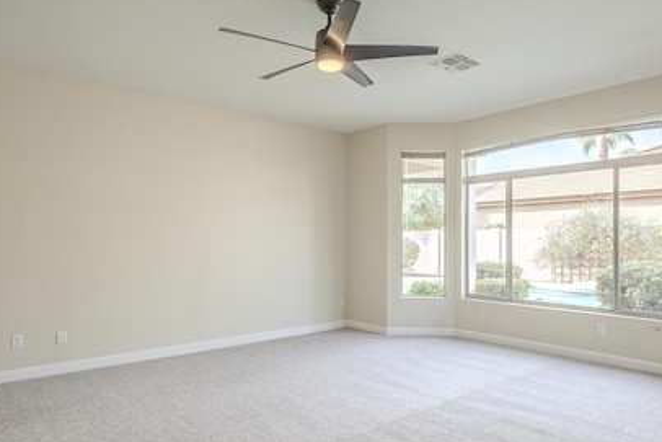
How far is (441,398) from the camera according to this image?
156 inches

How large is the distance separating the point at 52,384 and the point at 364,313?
3897 millimetres

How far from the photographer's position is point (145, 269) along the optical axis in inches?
224

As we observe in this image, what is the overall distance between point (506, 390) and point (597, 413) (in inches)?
31.3

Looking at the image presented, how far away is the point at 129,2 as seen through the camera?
3603mm

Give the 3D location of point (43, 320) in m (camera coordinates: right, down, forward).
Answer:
(-2.83, 1.00, 5.04)

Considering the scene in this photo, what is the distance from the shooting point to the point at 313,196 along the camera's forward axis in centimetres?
717

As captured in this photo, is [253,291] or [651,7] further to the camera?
[253,291]

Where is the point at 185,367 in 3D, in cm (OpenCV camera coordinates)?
(-152, 157, 520)

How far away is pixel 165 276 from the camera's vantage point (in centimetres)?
580

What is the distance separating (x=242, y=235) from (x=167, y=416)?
2.99m

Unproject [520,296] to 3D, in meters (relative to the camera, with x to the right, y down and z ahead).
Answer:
(2.47, 0.97, 5.89)

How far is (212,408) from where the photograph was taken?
3.91 m

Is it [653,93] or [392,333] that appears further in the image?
[392,333]

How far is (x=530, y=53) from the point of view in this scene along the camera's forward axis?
13.7 feet

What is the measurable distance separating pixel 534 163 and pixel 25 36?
5.37 m

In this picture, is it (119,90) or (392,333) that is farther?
(392,333)

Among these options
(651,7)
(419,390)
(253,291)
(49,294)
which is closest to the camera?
(651,7)

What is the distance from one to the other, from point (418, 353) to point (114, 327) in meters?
3.42

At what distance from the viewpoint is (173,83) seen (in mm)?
5374

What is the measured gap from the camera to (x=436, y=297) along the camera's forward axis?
21.6 feet

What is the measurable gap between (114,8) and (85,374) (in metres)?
3.49

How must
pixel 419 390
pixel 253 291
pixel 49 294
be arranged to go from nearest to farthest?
pixel 419 390
pixel 49 294
pixel 253 291
